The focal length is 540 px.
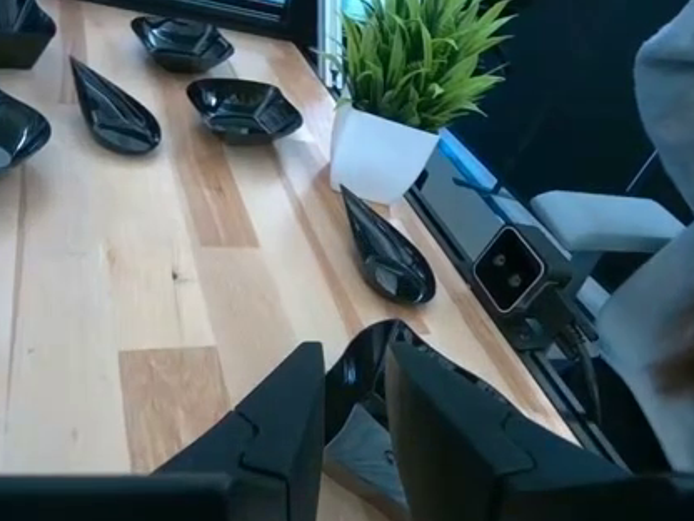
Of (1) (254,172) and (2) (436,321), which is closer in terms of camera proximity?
(2) (436,321)

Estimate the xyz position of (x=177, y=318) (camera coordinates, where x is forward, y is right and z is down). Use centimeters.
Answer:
(26.1, -8.4, 2.8)

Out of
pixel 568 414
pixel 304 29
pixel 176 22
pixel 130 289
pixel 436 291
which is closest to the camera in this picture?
pixel 130 289

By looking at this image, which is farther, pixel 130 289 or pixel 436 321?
pixel 436 321

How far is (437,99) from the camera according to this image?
349 millimetres

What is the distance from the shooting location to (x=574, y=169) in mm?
2130

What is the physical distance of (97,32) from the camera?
18.60 inches

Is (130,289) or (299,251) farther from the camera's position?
(299,251)

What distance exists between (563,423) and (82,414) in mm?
246

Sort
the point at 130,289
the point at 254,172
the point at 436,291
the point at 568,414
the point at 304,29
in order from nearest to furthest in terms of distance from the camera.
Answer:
the point at 130,289
the point at 568,414
the point at 436,291
the point at 254,172
the point at 304,29

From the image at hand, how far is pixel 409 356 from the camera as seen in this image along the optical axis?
0.322ft

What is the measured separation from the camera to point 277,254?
32.6cm

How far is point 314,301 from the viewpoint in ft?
1.003

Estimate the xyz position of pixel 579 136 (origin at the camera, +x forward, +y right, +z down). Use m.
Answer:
(2.099, 0.868, -0.465)

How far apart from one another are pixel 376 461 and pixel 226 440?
166 mm

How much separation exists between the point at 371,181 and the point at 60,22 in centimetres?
31.5

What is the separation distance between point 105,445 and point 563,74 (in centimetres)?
226.2

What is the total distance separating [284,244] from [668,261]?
441mm

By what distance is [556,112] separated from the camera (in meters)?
2.168

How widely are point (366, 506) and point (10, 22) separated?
41.0 cm

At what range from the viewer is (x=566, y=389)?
325 millimetres

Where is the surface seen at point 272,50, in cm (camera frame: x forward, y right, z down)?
(58.7, -8.2, -22.7)

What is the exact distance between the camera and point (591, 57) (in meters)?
2.018
